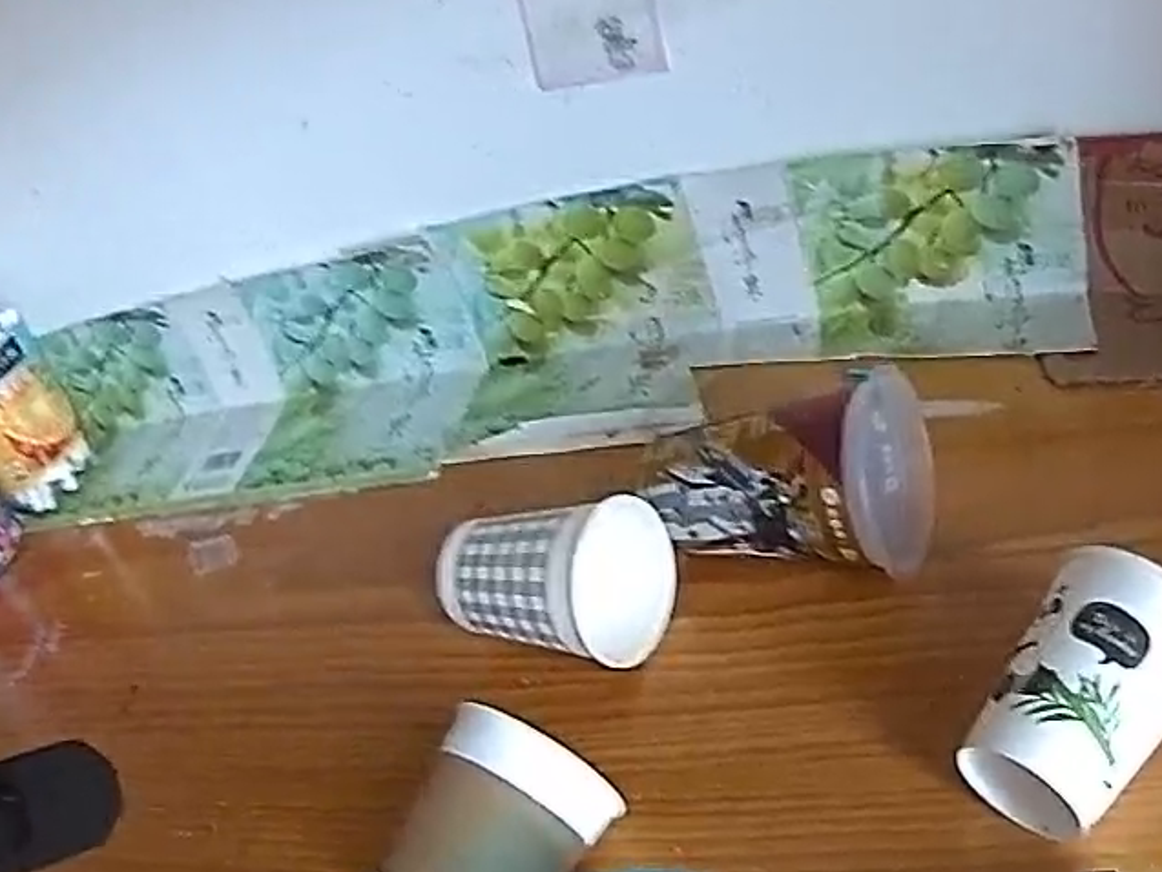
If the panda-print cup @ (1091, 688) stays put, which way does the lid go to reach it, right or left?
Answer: Right.
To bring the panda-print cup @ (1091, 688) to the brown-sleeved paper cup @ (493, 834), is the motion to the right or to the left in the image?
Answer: Left.
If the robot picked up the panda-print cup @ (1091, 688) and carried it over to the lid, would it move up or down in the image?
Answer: Up.
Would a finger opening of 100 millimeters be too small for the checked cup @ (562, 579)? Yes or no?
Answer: No.
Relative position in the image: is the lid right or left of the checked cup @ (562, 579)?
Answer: Right.
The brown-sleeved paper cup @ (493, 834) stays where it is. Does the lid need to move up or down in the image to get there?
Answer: Down.
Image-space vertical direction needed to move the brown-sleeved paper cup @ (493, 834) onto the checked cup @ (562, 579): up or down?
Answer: Up.
